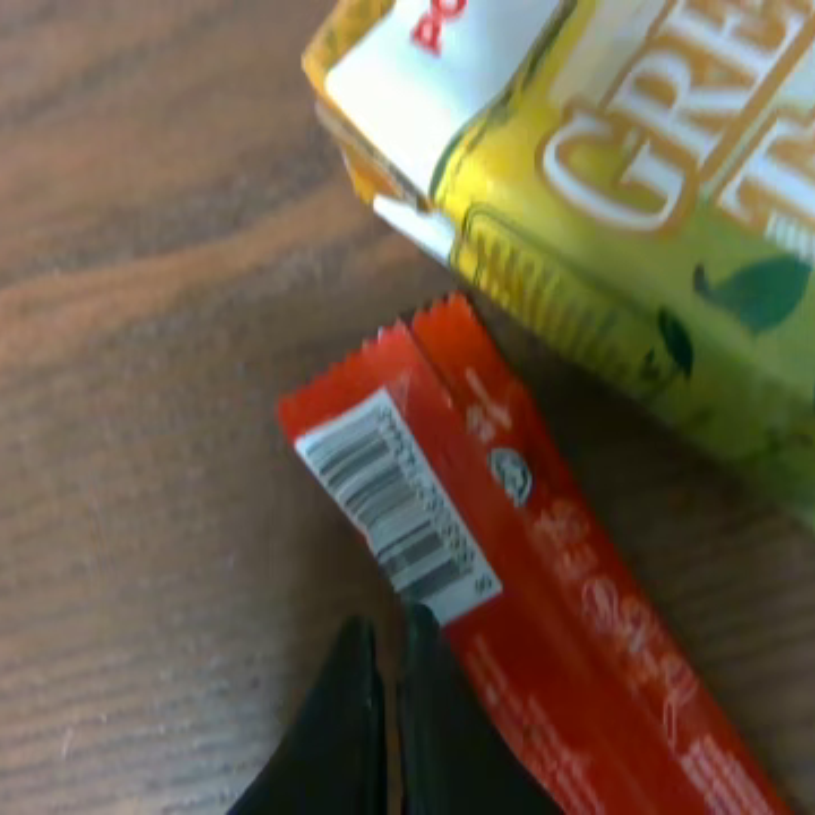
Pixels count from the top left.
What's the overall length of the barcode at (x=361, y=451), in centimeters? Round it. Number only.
3

